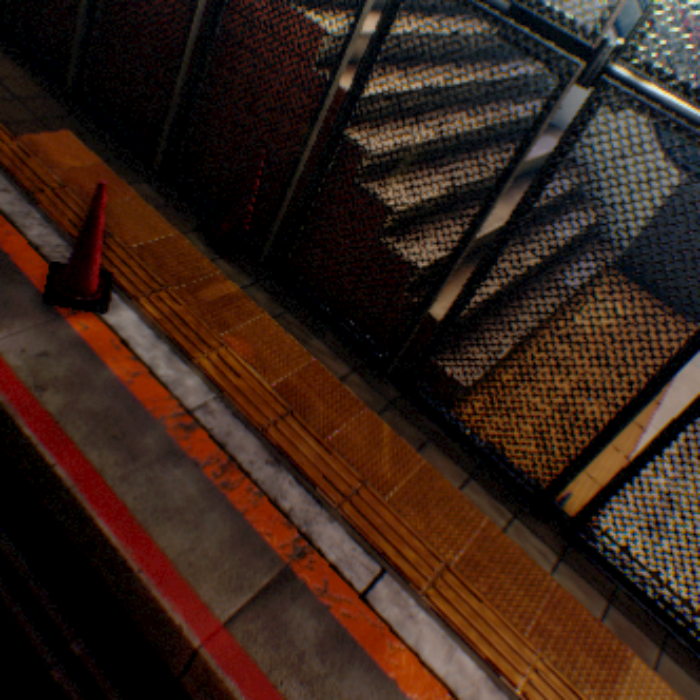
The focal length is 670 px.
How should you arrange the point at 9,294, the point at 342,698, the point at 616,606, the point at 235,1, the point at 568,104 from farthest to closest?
the point at 568,104
the point at 235,1
the point at 616,606
the point at 9,294
the point at 342,698

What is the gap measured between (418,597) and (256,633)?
937 millimetres

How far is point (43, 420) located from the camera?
11.7 feet

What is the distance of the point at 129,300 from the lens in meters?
4.40

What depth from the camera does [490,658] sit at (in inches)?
146

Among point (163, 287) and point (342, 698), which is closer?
point (342, 698)

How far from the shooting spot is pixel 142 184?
17.6ft

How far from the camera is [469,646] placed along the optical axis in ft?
12.2

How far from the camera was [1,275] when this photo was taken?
4104 millimetres

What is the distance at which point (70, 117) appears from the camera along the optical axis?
18.5 ft

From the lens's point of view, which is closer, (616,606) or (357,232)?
(616,606)

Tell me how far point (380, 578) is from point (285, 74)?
3156 mm

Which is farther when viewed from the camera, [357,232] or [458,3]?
[357,232]

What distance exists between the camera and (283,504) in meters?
3.82

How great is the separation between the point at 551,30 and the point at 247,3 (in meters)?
2.32

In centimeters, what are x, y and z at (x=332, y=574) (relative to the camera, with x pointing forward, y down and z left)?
(368, 114, 11)

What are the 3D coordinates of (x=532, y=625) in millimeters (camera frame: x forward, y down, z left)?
(3978, 1473, -980)

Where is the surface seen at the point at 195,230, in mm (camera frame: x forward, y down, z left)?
(5227, -960, 1242)

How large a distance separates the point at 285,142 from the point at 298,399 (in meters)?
1.77

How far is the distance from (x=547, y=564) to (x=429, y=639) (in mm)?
1065

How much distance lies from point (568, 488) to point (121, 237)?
3.61 metres

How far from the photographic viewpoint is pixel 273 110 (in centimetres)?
451

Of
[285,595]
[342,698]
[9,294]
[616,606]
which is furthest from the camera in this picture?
[616,606]
